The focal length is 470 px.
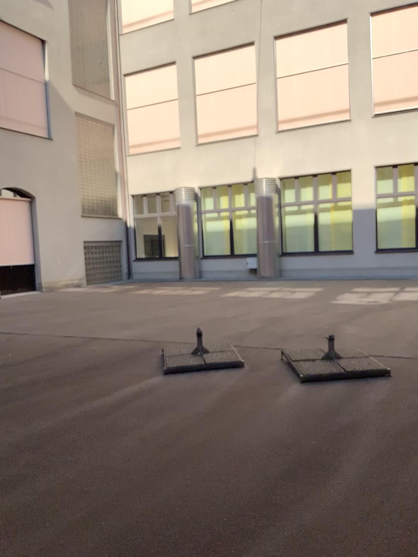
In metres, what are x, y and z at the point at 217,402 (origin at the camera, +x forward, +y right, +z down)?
(4.06, 0.07, 1.08)

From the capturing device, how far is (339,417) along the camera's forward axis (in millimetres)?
3594

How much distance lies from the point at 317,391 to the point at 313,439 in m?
0.96

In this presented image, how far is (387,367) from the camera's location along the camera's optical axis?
15.2ft

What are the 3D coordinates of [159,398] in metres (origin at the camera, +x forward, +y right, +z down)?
(4.27, -0.46, 1.10)

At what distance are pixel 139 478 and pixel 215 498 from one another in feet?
1.73

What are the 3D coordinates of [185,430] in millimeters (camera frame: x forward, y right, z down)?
(3512, -185, 1148)

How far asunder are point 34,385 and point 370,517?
3.62 metres

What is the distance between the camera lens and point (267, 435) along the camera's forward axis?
3355 millimetres

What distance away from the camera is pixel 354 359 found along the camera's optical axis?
489cm

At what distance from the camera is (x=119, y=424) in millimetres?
3709

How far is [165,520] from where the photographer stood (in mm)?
2422

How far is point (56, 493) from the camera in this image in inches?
107

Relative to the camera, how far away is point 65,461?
10.3ft

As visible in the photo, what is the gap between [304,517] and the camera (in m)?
2.37
